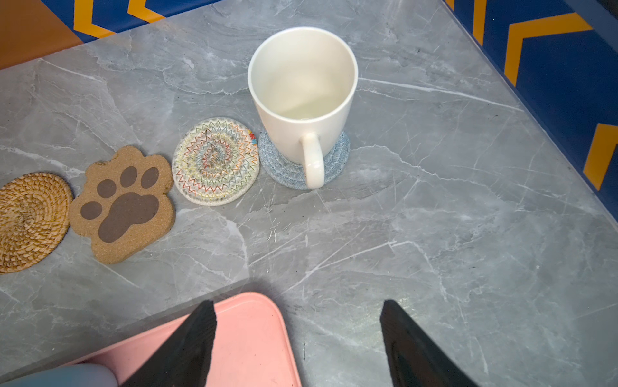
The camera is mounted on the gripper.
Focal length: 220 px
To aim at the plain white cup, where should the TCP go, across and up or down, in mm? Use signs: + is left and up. -5, 89
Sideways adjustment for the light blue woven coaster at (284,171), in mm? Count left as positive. 17
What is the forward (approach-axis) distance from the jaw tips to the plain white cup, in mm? 161
